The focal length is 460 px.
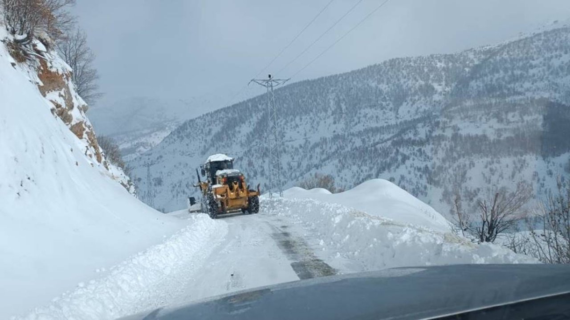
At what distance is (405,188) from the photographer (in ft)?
188

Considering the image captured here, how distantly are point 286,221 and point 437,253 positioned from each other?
12983 mm

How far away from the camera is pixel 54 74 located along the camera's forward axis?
22.7 m

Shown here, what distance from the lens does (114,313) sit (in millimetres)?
6344

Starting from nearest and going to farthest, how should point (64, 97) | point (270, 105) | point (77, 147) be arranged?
point (77, 147)
point (64, 97)
point (270, 105)

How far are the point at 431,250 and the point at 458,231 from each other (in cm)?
866

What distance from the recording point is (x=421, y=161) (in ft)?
200

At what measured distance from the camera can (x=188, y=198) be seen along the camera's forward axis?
46906mm

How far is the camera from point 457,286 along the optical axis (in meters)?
3.17

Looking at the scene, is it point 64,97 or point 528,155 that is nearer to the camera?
point 64,97

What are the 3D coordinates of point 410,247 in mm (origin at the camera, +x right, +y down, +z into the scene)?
(2293, 1601, 8414)

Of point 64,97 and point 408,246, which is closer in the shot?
point 408,246

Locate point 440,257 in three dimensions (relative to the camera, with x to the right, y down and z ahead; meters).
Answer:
(2.52, 1.58, 7.43)

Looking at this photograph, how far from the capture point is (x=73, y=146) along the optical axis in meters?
17.7

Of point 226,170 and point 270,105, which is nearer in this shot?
point 226,170

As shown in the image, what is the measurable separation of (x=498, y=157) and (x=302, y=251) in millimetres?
31569

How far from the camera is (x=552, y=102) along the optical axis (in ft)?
141

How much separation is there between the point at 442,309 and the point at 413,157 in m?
68.3

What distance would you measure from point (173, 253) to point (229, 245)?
2.29m

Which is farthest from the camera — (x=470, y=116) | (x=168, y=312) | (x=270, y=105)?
(x=470, y=116)

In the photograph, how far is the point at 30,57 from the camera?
20.2 metres

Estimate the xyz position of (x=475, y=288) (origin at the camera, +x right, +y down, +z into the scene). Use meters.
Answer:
(1.23, 0.83, 2.97)

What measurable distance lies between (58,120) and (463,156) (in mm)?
37072
